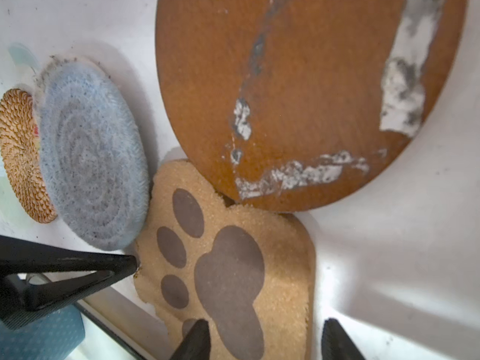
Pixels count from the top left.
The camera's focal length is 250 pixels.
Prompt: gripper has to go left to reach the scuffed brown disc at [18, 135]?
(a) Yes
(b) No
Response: (a)

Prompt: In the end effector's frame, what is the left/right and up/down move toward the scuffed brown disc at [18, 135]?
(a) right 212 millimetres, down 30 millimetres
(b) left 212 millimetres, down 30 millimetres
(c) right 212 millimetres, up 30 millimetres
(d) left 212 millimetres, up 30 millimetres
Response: (d)

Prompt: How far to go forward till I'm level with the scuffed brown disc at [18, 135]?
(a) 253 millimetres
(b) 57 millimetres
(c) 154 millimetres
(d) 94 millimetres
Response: (c)

